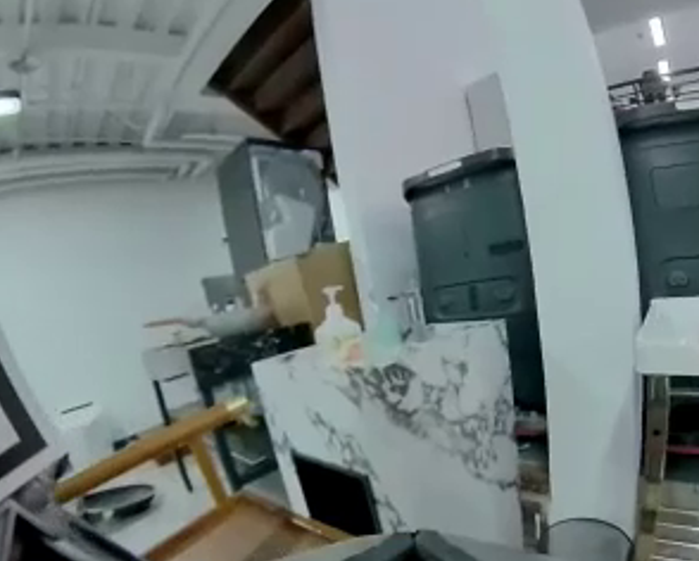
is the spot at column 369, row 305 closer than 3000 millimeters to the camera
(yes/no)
yes

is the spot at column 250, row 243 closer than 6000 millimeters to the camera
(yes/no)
yes

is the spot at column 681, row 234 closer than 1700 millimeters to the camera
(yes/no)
yes

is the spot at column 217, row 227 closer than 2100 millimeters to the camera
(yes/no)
no

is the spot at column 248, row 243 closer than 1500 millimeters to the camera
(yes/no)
no

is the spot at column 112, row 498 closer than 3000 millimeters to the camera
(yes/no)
yes

